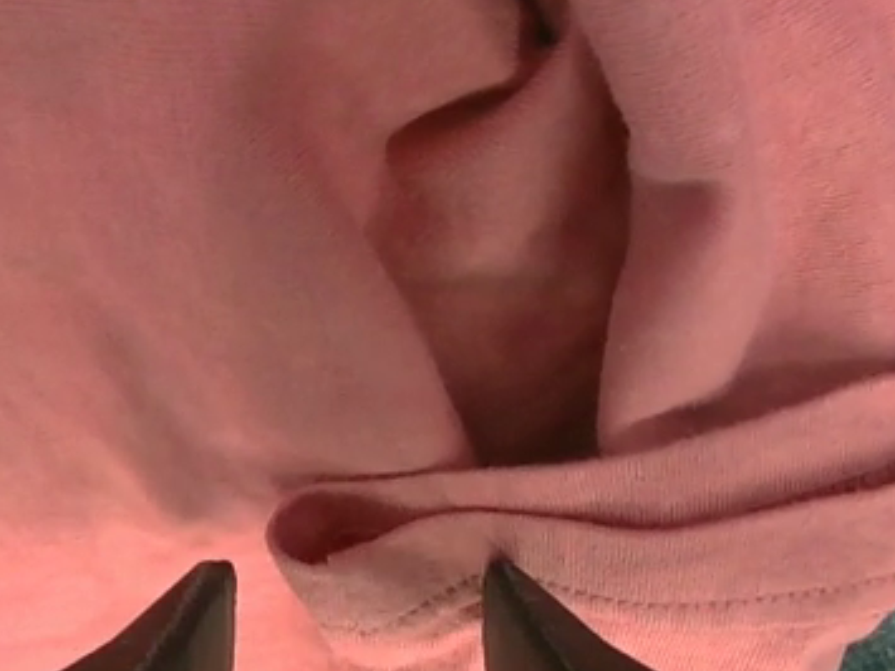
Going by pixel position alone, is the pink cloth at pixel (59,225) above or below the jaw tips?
above

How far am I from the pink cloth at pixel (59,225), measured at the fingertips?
0.068 metres

